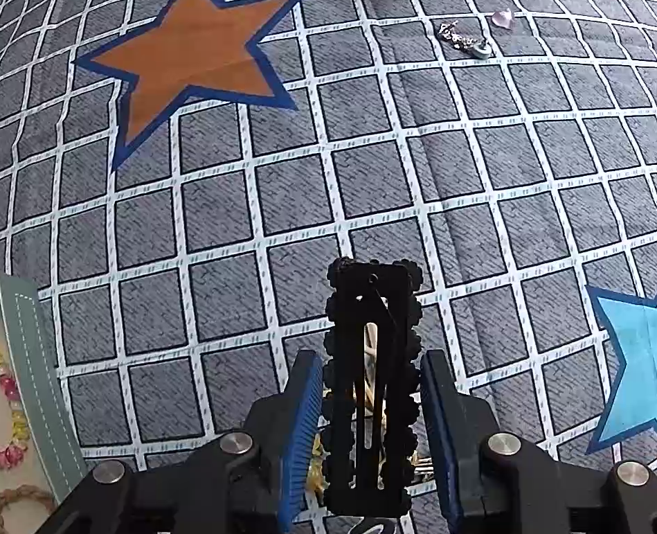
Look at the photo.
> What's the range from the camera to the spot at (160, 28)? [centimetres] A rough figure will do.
I'd say 24 cm.
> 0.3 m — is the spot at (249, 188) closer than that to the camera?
Yes.
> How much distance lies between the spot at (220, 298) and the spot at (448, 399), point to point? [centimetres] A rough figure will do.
Roughly 13 cm in a straight line.
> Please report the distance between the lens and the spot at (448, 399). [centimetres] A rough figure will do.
It's 10 cm away.
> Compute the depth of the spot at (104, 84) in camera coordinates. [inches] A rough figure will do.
Roughly 9 in from the viewpoint.
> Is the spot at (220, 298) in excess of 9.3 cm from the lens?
Yes.
